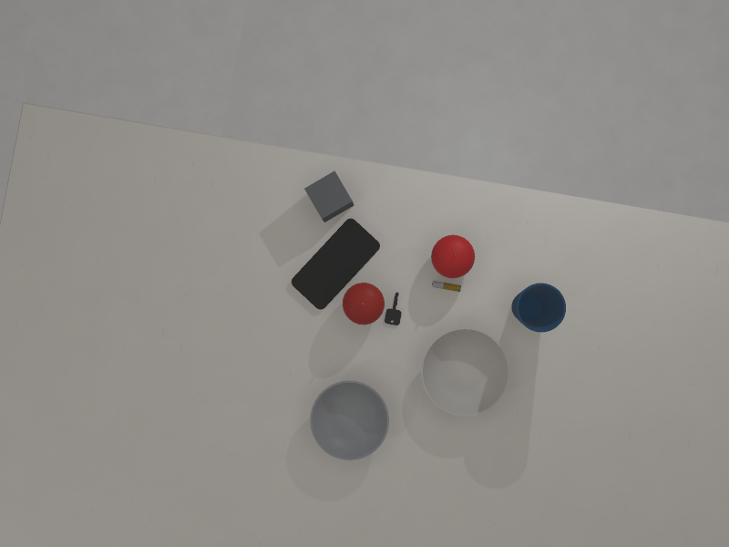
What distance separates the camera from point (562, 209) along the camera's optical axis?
4.006 feet

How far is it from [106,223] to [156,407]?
303mm

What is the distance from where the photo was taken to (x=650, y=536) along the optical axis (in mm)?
1199

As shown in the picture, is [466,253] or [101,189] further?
[101,189]

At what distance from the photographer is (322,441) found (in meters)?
1.195

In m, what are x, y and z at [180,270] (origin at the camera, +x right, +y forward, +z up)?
(-0.291, 1.236, 0.005)

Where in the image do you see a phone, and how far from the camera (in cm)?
(335, 263), 122.0 cm

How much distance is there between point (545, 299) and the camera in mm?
1183

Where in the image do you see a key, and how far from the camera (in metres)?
[393, 313], 1.220 metres

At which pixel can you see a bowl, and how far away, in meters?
(349, 420), 1.215 meters

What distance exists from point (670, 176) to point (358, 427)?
1.164 meters

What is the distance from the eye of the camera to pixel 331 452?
118.9cm

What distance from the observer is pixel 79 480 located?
48.37 inches

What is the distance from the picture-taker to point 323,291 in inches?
48.01

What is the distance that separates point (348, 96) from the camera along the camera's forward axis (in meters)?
1.973

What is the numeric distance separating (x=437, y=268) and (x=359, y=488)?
14.34 inches

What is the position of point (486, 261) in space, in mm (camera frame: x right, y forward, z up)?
(191, 1222, 19)

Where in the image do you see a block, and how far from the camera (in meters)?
(329,196), 1.179 meters

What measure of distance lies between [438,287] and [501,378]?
17.0cm
